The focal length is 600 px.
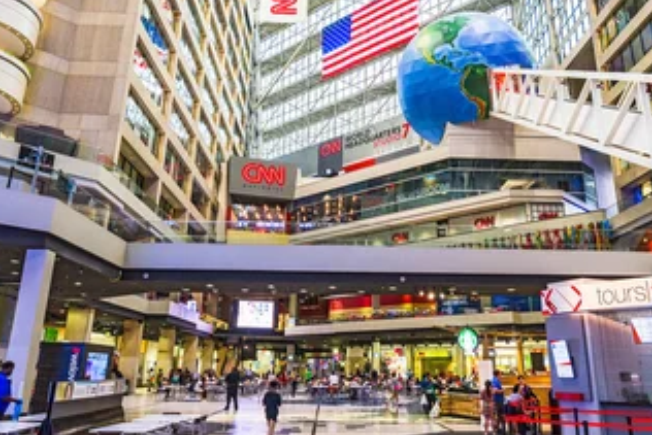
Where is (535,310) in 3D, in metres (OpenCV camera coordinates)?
(12.12, 5.28, 34.62)

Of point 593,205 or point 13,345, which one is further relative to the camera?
point 593,205

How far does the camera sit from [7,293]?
26.6 m

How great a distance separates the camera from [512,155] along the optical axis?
42.3m

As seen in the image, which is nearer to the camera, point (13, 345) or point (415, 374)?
point (13, 345)

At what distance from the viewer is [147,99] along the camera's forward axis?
102 feet

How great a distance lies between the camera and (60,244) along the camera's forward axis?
56.0 feet

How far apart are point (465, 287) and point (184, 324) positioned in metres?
20.6

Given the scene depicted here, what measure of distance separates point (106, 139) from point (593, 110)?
21239 millimetres

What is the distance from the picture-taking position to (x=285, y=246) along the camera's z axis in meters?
22.3

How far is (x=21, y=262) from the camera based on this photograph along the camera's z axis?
19409mm

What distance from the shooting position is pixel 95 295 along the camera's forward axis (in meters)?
27.2

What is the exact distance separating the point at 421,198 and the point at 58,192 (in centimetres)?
3148

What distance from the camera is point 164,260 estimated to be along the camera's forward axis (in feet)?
71.7

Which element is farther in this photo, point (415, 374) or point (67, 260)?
point (415, 374)

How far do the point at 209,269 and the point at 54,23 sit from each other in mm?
14557

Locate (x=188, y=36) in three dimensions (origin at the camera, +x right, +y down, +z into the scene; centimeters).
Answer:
(-889, -1190, 3886)

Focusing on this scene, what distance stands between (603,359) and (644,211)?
16.4 meters

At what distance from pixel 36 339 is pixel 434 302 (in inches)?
1189

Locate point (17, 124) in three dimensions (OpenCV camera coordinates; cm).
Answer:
(-1211, -373, 2414)

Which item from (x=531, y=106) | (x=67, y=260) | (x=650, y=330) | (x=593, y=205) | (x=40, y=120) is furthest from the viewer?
(x=593, y=205)

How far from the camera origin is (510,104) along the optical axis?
16681mm

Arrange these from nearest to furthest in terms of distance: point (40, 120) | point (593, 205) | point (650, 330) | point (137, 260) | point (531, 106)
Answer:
point (650, 330) → point (531, 106) → point (137, 260) → point (40, 120) → point (593, 205)
